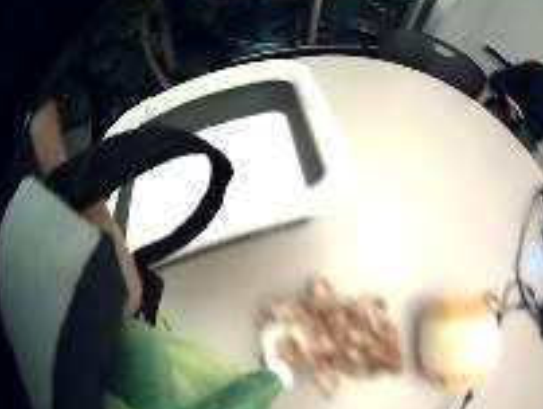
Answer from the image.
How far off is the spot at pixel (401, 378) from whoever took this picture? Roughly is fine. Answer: It's about 15 centimeters away.
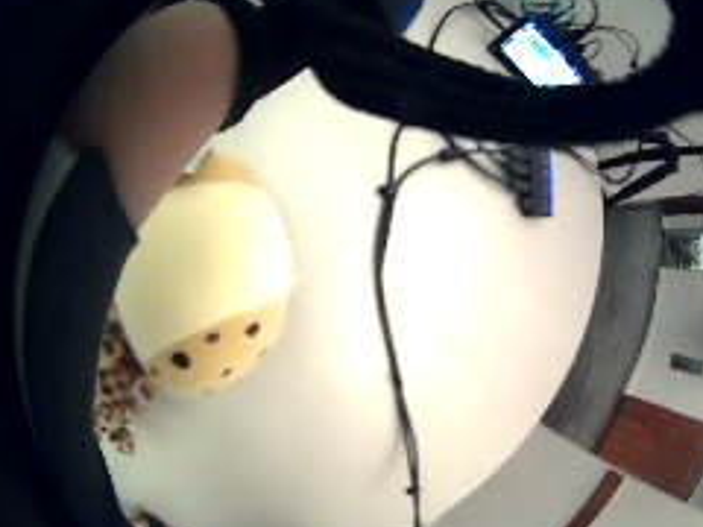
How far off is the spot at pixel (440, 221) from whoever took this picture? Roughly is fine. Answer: It's about 20 centimeters away.
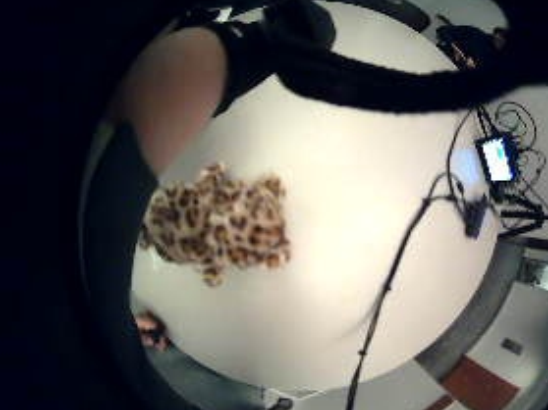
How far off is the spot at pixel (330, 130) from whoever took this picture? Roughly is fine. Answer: It's about 17 centimeters away.
